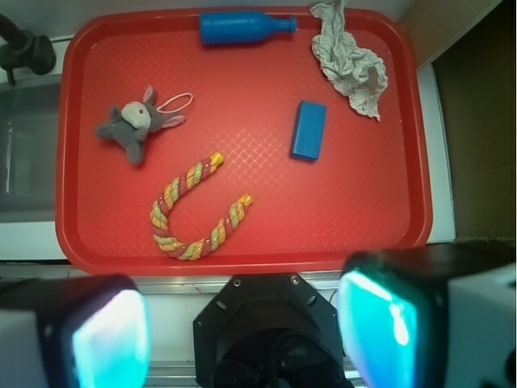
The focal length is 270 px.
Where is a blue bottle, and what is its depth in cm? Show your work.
Location: (242, 28)
Opposite edges: (200, 29), (297, 26)
Size in the image = sqrt((297 - 200)**2 + (29 - 26)**2) = 97 px
Actual size ~ 10.8 cm
Depth = focal length * actual size / size in the image = 270 * 10.8 / 97 = 30.1 cm
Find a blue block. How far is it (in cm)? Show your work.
Location: (309, 130)
Opposite edges: (304, 159), (313, 103)
Size in the image = sqrt((313 - 304)**2 + (159 - 103)**2) = 57 px
Actual size ~ 6.1 cm
Depth = focal length * actual size / size in the image = 270 * 6.1 / 57 = 28.9 cm
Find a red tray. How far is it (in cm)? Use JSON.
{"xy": [242, 81], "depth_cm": 29.6}
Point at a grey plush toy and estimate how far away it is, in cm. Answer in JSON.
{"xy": [133, 124], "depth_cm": 25.3}
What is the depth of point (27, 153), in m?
0.29
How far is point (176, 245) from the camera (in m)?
0.27
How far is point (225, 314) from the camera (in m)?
0.25
